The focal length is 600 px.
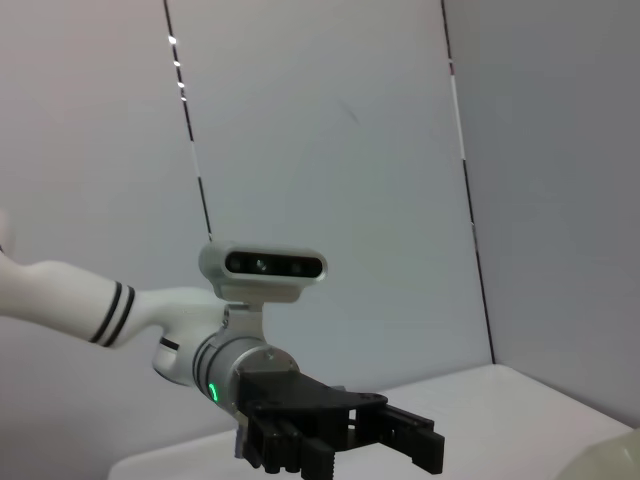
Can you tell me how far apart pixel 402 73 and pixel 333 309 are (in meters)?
0.373

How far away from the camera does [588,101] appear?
676mm

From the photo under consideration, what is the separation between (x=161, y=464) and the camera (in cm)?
81.5

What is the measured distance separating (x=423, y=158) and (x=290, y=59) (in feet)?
0.819

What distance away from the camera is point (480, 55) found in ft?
2.812

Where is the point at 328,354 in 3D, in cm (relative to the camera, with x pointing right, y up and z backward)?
(0.3, -17.3, -92.6)

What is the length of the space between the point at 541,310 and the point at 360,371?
0.285 meters

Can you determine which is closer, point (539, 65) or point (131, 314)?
point (131, 314)

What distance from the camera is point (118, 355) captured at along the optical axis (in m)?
0.853

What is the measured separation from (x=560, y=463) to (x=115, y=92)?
2.329ft

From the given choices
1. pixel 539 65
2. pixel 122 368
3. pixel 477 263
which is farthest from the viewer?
pixel 477 263

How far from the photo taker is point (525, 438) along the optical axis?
712 mm

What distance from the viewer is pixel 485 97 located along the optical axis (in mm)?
863

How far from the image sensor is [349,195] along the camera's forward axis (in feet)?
2.988

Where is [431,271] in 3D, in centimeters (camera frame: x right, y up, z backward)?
(16.5, -4.7, -95.3)

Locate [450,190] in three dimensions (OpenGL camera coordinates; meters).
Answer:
(0.194, 0.080, -0.950)

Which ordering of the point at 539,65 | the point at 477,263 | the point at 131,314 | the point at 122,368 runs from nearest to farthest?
1. the point at 131,314
2. the point at 539,65
3. the point at 122,368
4. the point at 477,263

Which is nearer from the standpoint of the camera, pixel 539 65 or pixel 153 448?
pixel 539 65

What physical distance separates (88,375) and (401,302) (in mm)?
466

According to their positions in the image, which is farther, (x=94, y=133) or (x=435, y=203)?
(x=435, y=203)

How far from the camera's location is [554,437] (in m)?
0.702

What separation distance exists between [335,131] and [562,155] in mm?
323

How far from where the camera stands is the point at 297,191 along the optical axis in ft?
2.924
